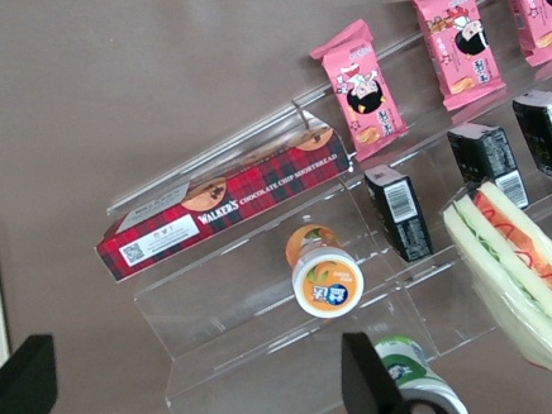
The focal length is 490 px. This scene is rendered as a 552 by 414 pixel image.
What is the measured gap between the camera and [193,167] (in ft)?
1.741

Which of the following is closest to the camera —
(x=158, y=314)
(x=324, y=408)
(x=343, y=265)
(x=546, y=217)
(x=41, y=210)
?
(x=343, y=265)

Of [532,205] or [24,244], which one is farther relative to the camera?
[24,244]

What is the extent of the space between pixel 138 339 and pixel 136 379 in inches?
2.06

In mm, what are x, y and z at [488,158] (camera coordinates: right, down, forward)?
(169, -39, 403)

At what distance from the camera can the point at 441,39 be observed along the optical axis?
0.453m

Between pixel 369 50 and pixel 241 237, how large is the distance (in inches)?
9.33

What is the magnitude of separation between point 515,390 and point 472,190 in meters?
0.351

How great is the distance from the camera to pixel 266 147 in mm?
491

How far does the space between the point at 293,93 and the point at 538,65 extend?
0.253 metres

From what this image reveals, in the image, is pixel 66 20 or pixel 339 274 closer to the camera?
pixel 339 274

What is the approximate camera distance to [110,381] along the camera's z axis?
0.593 m

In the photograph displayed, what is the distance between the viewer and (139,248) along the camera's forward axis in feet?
1.434

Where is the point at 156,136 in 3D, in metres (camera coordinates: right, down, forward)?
(-0.131, -0.078, 0.522)

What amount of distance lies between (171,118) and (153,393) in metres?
0.336

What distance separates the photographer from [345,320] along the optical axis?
0.442 m

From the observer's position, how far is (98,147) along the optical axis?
0.520 meters

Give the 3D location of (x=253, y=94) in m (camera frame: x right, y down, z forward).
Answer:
(-0.024, -0.121, 0.518)

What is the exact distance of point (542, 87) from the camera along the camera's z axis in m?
0.528

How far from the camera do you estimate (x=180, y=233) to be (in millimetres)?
436

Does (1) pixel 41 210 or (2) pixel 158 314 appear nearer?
(1) pixel 41 210

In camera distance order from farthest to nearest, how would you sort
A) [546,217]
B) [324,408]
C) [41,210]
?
[41,210] > [324,408] > [546,217]
